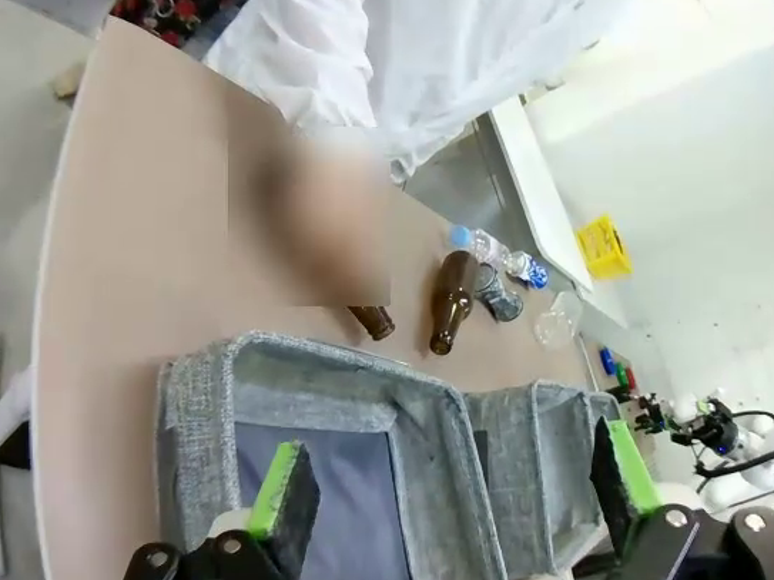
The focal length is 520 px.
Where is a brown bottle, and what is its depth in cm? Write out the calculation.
Pixel: (455, 281)
Edges: (433, 298), (471, 307)
Size in the image = sqrt((471 - 433)^2 + (307 - 298)^2) = 39 px
Physical size ≈ 5.1 cm
Depth = focal length * physical size / size in the image = 520 * 5.1 / 39 = 68.0 cm
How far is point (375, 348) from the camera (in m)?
0.530
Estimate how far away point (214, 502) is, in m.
0.237
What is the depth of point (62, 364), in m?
0.243
